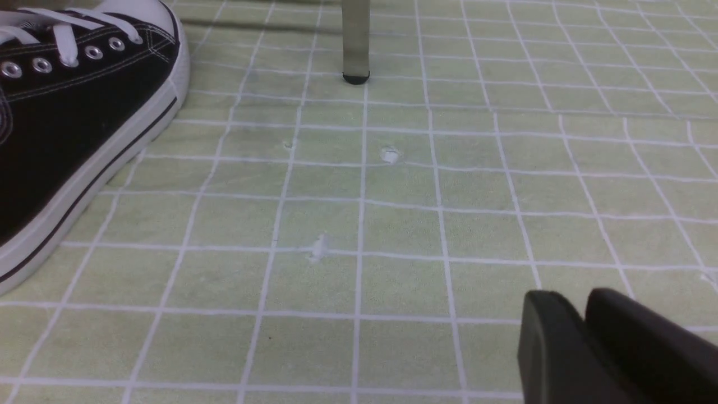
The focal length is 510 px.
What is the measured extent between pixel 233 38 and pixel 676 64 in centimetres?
39.9

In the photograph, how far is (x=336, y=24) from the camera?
48.0cm

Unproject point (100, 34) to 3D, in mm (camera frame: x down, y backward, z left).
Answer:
(-113, -326, 172)

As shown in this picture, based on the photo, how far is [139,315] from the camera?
24.9 cm

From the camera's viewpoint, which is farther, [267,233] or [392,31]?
[392,31]

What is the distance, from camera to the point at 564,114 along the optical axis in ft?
1.29

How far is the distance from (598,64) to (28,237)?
44.6 cm

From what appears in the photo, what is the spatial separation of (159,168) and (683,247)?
1.058 ft

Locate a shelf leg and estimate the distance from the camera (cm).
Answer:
(356, 40), 39.0 cm

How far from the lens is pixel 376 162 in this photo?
340mm

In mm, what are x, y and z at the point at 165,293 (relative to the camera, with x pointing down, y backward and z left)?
(42, -258, 103)

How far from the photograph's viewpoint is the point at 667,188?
1.110 ft

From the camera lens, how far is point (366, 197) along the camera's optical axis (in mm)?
315

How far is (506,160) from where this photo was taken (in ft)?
1.15

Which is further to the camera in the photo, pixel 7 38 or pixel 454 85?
pixel 454 85

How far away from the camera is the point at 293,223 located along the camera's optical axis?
0.30m

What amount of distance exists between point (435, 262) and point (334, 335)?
7.1 cm
